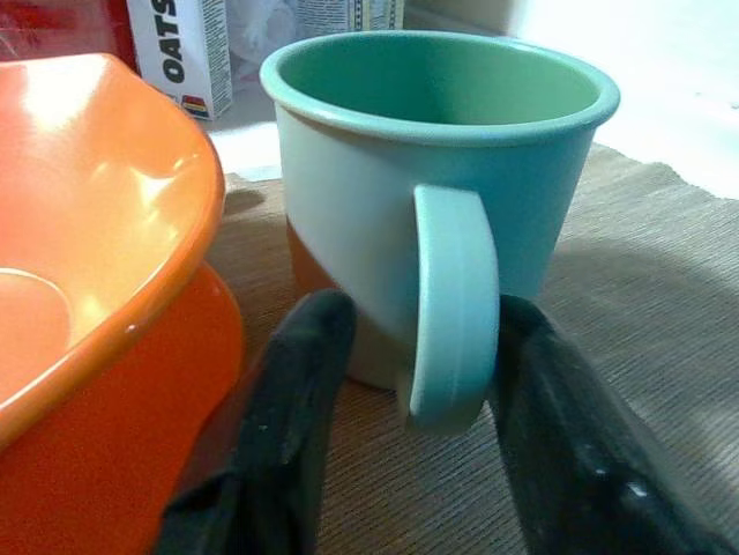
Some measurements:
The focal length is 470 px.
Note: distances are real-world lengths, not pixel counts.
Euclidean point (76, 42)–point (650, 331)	0.305 m
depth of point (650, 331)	0.155 m
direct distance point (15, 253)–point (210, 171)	0.087 m
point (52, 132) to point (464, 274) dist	0.148 m
